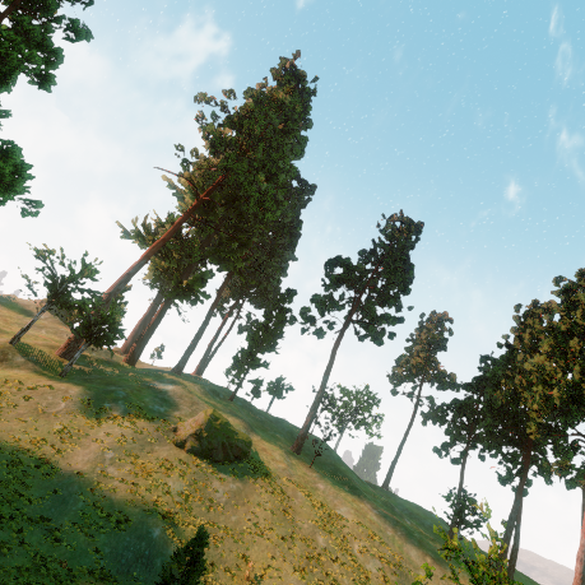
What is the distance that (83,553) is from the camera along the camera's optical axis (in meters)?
21.8

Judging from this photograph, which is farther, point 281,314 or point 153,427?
point 281,314

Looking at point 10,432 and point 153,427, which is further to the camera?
point 153,427

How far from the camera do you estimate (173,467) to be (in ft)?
100

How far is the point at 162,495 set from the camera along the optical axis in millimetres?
27333

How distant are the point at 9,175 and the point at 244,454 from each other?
89.6 feet

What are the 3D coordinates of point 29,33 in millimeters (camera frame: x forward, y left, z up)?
(16714, 10365, 10408)

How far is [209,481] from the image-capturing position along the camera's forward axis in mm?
31183

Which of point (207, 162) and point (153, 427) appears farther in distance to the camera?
point (207, 162)

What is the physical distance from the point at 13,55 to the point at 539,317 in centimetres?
5273

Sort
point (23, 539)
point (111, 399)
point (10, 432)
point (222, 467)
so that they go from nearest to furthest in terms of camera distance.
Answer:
point (23, 539) → point (10, 432) → point (222, 467) → point (111, 399)

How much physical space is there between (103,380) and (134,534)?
19.0 meters

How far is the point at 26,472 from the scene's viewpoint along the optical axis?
25.0m

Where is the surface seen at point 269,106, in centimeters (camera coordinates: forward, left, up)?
(5426, 291, 2551)

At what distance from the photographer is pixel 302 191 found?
64812 millimetres

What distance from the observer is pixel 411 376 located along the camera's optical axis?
65057 millimetres

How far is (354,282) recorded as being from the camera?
2105 inches

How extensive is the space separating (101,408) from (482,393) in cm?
4506

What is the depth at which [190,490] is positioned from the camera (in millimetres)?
29251

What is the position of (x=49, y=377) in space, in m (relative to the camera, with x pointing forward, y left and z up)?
(36.73, 19.77, -6.78)

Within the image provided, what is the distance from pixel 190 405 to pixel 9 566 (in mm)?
21343

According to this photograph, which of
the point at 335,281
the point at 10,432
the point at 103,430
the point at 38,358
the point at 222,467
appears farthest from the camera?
the point at 335,281

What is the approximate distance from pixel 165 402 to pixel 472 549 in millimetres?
41740
